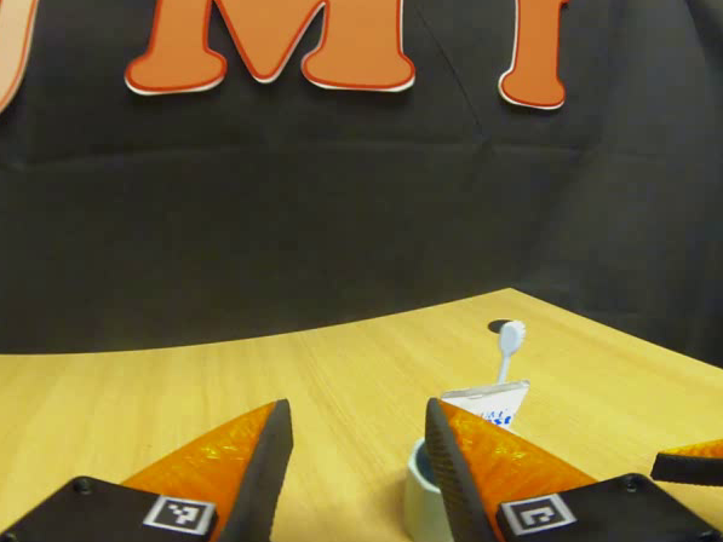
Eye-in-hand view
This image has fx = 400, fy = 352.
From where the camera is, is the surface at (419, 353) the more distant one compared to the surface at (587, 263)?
no
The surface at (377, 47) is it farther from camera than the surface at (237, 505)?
yes
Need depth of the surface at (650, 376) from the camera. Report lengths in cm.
43.2 cm
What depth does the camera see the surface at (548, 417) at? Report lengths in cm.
39.4 cm
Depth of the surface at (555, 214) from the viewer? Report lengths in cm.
72.4 cm
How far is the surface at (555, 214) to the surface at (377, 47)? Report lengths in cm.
52.3 cm
